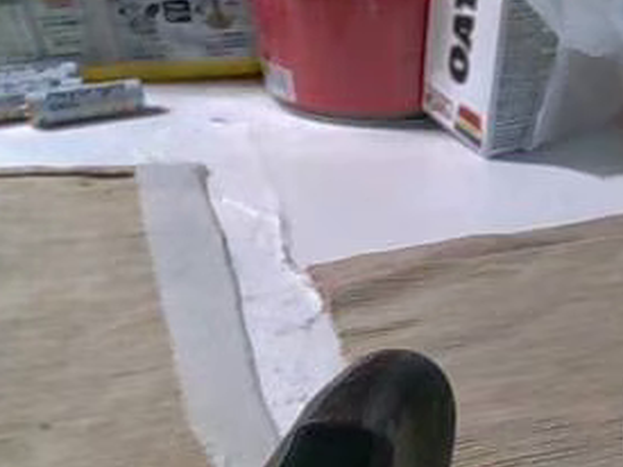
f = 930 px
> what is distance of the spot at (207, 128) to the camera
About 15.9 inches
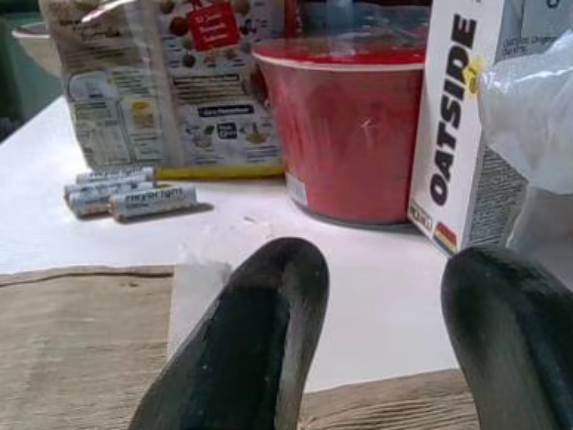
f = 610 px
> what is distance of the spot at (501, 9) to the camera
About 8.2 inches
